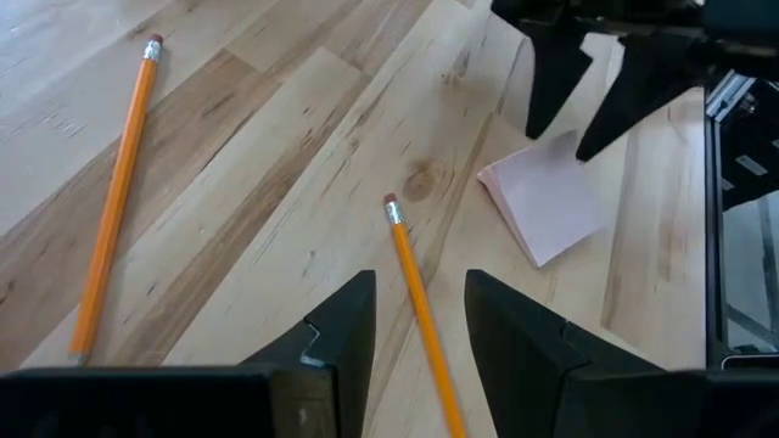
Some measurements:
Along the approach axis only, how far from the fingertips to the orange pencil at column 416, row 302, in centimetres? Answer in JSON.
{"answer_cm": 10.0}

